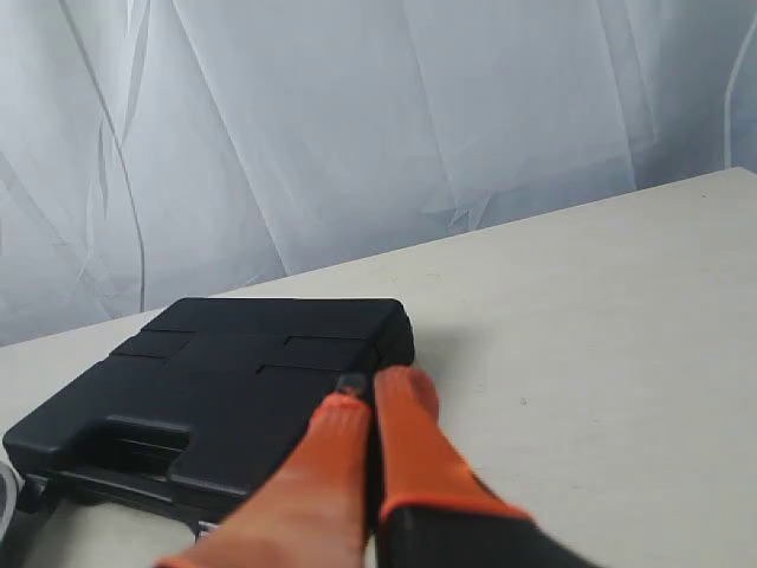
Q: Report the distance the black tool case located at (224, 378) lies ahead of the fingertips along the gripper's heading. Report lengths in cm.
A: I'd say 25.9 centimeters.
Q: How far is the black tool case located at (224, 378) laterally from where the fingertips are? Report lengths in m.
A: 0.105 meters left, roughly.
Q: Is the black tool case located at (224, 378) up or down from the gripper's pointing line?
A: It's down in the gripper's frame.
